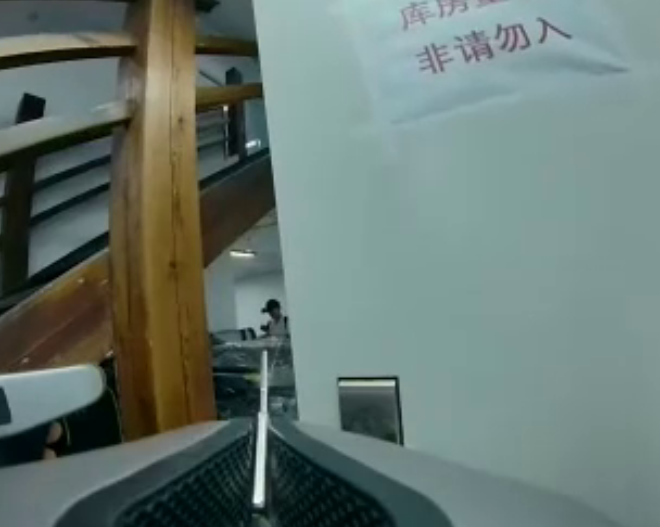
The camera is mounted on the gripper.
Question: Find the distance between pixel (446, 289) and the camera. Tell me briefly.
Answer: It's 34.6cm away.

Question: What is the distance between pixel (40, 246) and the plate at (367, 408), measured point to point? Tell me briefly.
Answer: roughly 192.7cm

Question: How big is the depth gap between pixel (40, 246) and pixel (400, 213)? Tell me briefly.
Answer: Just about 100.6cm.

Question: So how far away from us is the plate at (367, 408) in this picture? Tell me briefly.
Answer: That's 35.9cm.

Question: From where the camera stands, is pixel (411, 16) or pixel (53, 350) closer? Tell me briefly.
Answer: Pixel (411, 16) is in front.

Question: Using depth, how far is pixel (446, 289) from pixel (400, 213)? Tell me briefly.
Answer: Somewhere around 9.7cm.

